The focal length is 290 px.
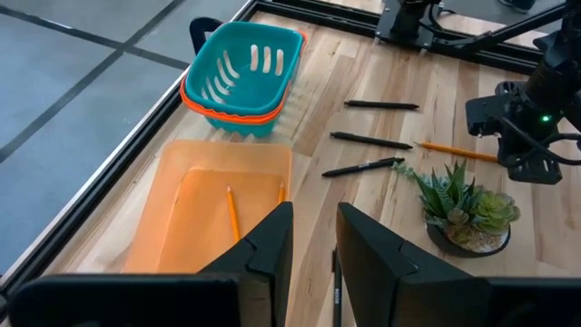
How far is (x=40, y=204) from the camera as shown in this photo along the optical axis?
1.380m

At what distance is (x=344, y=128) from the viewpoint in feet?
1.763

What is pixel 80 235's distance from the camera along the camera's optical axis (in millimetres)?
418

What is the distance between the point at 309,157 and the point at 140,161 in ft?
0.925

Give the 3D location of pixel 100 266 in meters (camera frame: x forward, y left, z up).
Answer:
(0.396, 0.261, -0.137)

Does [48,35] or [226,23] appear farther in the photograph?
[48,35]

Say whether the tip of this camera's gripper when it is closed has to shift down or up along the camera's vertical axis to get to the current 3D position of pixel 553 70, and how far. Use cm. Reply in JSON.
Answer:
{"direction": "up", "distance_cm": 12.7}

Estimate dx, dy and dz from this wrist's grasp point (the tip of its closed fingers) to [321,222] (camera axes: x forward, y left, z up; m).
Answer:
(0.332, -0.034, -0.066)

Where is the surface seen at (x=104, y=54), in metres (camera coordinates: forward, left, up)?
(1.979, 1.274, 0.754)

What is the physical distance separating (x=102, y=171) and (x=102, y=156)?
1.282 metres

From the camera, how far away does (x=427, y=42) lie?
2.115ft

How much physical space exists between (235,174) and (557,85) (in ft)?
1.435

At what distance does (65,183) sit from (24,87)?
0.854 metres

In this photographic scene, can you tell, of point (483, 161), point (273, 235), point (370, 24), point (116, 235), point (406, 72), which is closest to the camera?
point (273, 235)

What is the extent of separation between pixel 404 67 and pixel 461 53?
139 mm

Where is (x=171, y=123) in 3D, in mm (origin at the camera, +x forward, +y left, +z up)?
(532, 220, 78)

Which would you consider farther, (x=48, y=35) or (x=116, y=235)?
(x=48, y=35)

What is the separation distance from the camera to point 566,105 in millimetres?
356

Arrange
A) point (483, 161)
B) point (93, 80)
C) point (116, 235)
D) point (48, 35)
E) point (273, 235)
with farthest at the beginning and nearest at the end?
point (48, 35), point (93, 80), point (483, 161), point (116, 235), point (273, 235)

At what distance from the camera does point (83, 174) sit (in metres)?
1.473

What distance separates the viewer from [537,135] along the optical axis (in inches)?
15.22

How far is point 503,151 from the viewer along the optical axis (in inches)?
16.21

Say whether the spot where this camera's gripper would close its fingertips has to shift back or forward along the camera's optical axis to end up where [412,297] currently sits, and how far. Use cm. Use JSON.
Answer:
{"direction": "back", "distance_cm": 5.8}

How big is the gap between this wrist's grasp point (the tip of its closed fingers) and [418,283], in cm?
6.0

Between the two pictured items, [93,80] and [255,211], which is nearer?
[255,211]

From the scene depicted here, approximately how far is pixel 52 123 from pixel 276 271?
2097 millimetres

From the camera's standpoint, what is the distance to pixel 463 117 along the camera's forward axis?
1.830 ft
